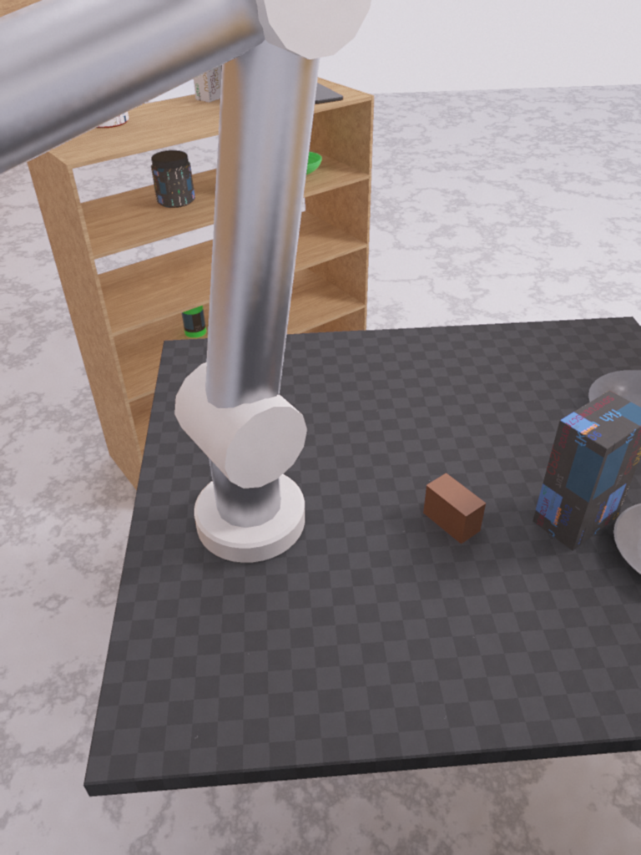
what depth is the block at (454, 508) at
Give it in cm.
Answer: 86.3 cm
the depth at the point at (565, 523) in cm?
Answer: 86.1 cm
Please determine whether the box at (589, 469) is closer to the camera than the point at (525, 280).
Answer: yes
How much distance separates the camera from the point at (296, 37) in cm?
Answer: 54.0 cm
